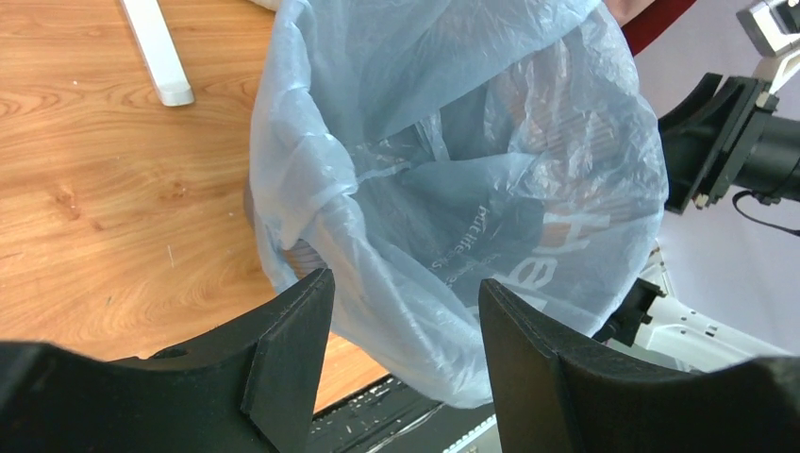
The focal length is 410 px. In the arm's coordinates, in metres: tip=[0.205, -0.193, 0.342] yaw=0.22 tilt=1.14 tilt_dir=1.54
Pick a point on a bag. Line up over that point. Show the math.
Bag: pixel (457, 159)
Going straight down, the gripper lands at: (370, 286)
Gap right in the picture ≈ 0.153 m
Gap up in the picture ≈ 0.141 m
Picture right, in the arm's axes = (cos(yaw), sin(yaw)) = (cos(0.22), sin(0.22)) = (0.976, 0.218)
Picture up, in the arm's axes = (-sin(yaw), cos(yaw)) = (-0.218, 0.976)
Move = gap right × picture right + gap up × picture up = 0.153 × (0.976, 0.218) + 0.141 × (-0.218, 0.976) = (0.119, 0.171) m
New position = tip + move = (0.205, -0.193) + (0.119, 0.171) = (0.324, -0.022) m
Distance to move = √(0.119² + 0.171²) = 0.208 m
Lined up before the move (within 0.02 m)? 0.208 ≥ 0.02, so no
